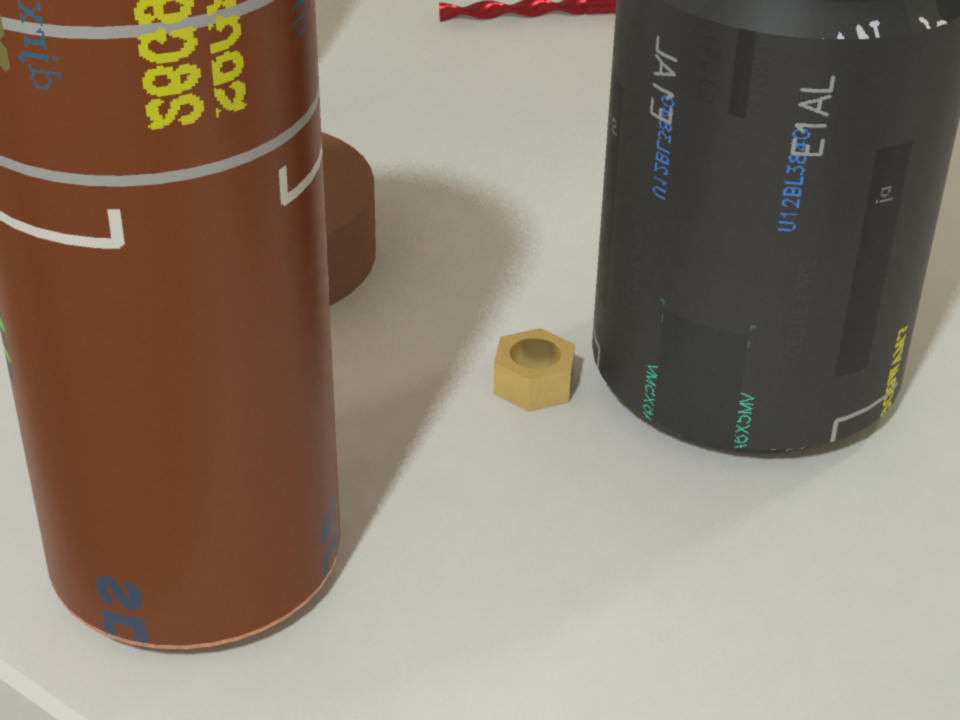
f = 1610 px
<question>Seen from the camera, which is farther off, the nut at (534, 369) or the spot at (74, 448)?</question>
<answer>The nut at (534, 369).</answer>
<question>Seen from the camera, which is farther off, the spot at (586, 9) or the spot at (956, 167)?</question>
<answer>The spot at (586, 9).</answer>
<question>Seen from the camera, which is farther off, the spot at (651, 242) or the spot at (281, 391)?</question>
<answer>The spot at (651, 242).</answer>
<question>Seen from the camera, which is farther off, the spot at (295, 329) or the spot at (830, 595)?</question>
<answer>The spot at (830, 595).</answer>
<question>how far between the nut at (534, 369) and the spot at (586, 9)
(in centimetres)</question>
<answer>19.1 centimeters.</answer>
